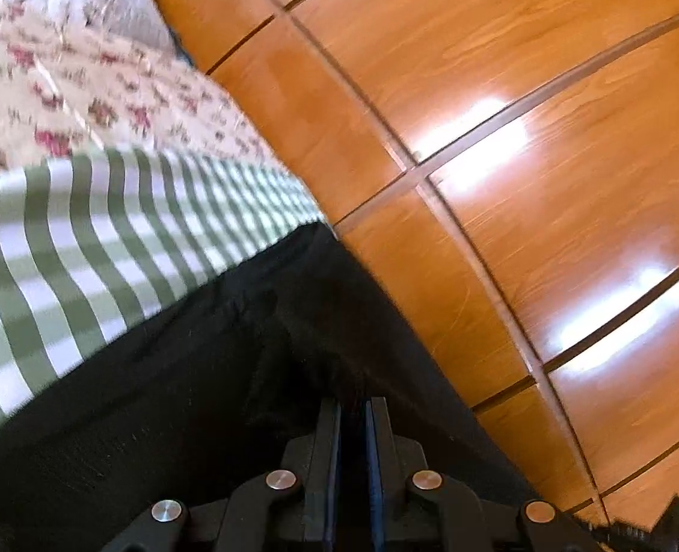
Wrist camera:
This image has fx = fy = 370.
The range from the camera to the spot at (305,82) is 55 cm.
Relative to the spot at (165,245), the spot at (338,99) is further back by 34 cm.
The direct distance between the spot at (165,245) and the spot at (65,283) works out to 8 cm.
The camera is separated from the spot at (65,283) by 13 cm.
From the lens, the spot at (82,380) is about 11 cm away.
The distance between the lens and the spot at (389,229) is 57 cm.
In this image, the depth of the spot at (339,73) is roughly 53 cm.
